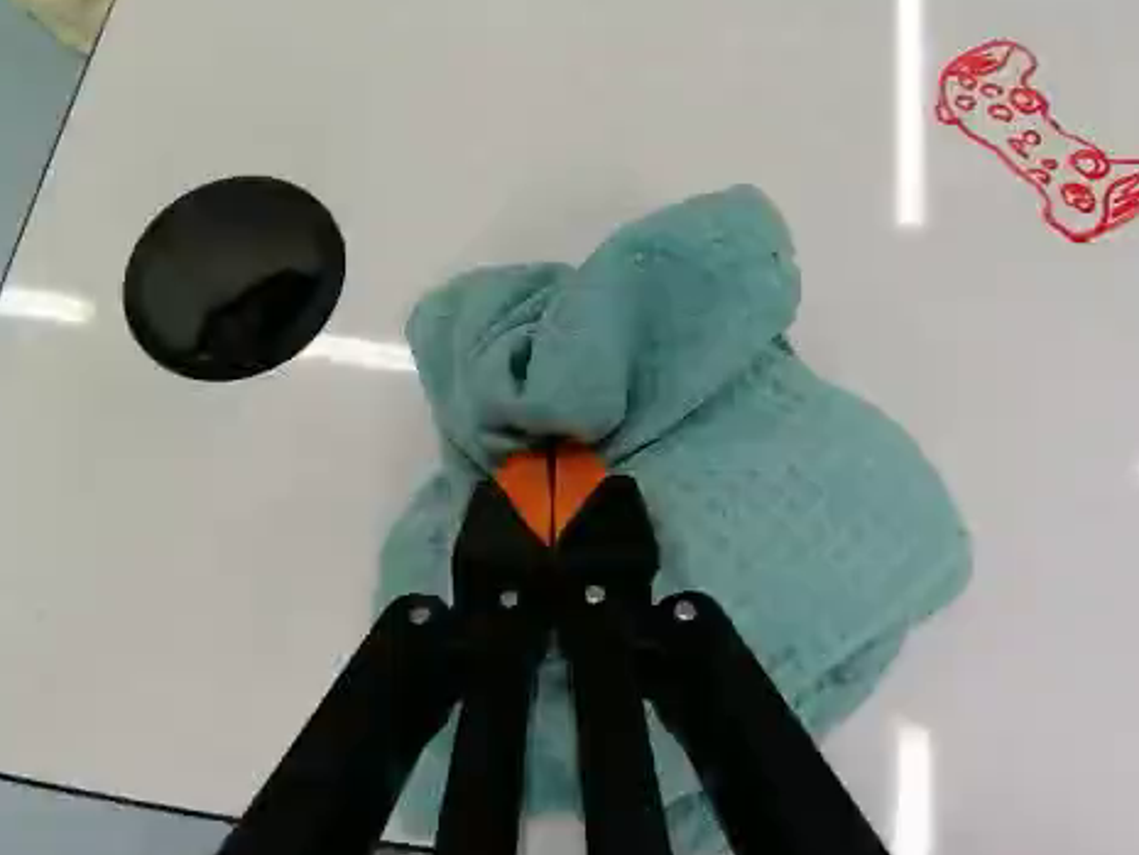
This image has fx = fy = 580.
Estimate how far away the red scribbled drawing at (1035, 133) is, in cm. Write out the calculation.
True size ≈ 10.0 cm
Endpoints: (954, 60), (1130, 220)
Apparent size = √((1130 - 954)² + (220 - 60)²) = 238 px
Depth = focal length × true size / apparent size = 580 × 10.0 / 238 = 24.4 cm
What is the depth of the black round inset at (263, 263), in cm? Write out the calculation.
True size ≈ 9.0 cm
Endpoints: (131, 329), (337, 227)
Apparent size = √((337 - 131)² + (329 - 227)²) = 230 px
Depth = focal length × true size / apparent size = 580 × 9.0 / 230 = 22.7 cm
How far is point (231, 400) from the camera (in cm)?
22.3
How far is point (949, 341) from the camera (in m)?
0.22
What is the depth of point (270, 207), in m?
0.24
